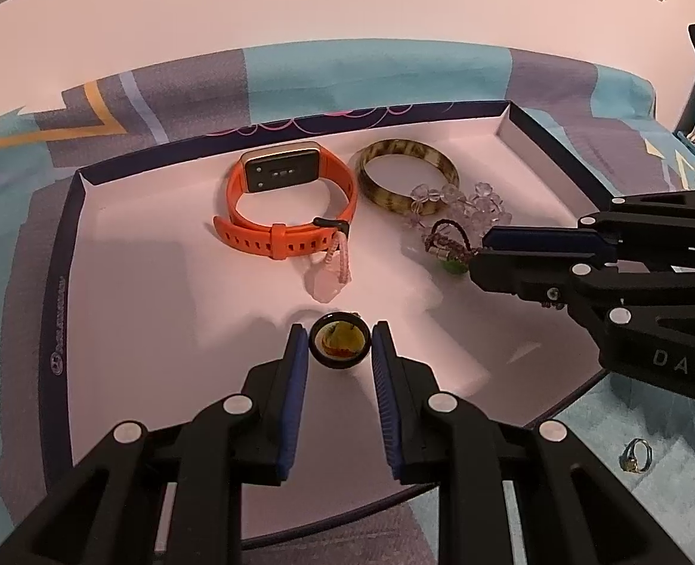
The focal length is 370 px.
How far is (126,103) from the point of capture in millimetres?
203

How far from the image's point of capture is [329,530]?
107mm

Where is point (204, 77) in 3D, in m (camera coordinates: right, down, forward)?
(-0.101, -0.142, 0.215)

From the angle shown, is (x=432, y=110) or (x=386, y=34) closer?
(x=432, y=110)

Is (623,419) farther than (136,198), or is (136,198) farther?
(136,198)

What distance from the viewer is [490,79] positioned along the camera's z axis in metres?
0.29

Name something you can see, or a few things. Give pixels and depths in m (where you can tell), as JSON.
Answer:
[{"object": "silver ring", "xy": [636, 456]}, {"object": "amber stone", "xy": [339, 343], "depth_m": 0.143}]

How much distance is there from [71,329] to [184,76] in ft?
0.62

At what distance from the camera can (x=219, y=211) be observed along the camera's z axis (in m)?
0.18

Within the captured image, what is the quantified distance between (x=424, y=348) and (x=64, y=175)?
0.28 meters

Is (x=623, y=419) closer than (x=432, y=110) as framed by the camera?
Yes

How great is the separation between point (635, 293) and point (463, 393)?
0.255 ft

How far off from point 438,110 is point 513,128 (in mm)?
67

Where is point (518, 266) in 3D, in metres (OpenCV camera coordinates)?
(0.066, -0.005, 0.132)

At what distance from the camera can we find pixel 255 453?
0.07m

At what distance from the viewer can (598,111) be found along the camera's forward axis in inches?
14.44

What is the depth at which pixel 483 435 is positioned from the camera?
7.1 centimetres

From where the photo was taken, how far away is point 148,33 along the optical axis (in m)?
0.19
